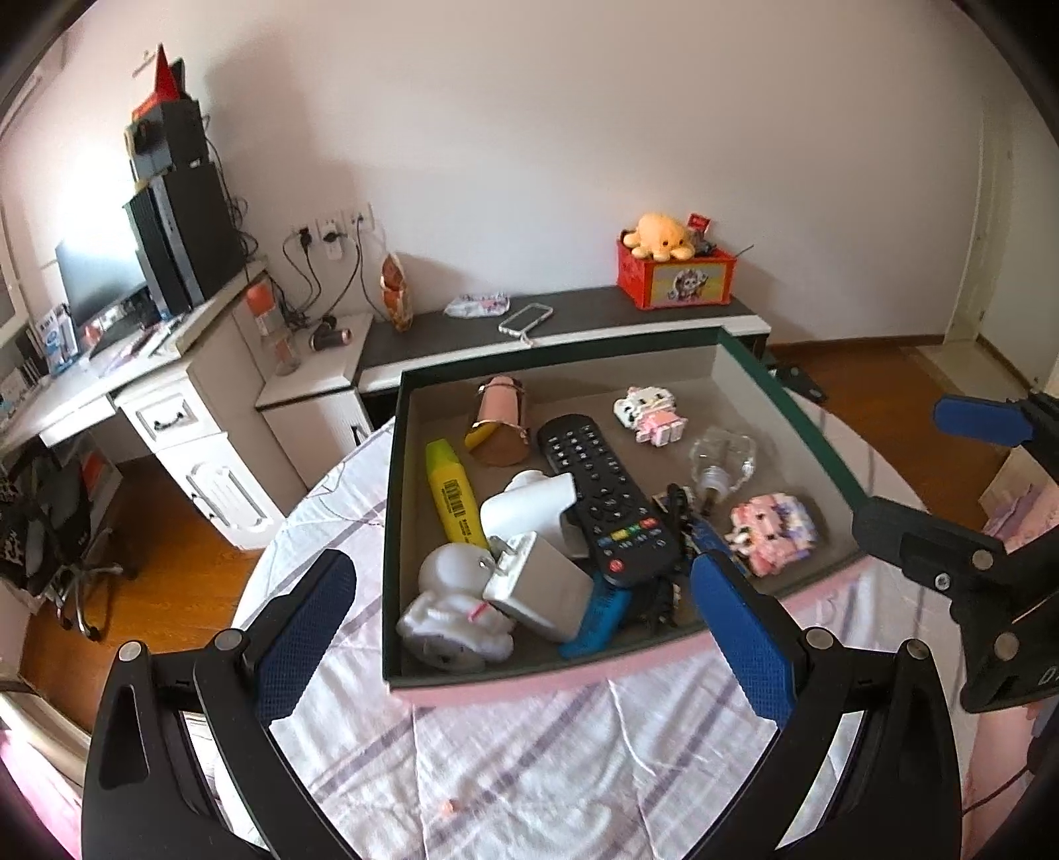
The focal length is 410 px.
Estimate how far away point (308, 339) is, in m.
1.083
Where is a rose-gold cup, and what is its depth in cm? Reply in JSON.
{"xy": [500, 421], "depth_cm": 27.2}
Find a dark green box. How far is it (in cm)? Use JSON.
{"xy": [821, 457], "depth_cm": 21.4}
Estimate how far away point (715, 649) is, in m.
0.183
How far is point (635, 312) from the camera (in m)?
1.090
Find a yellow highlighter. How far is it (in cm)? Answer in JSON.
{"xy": [454, 493], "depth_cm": 26.1}
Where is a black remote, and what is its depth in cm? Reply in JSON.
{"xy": [603, 500], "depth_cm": 23.3}
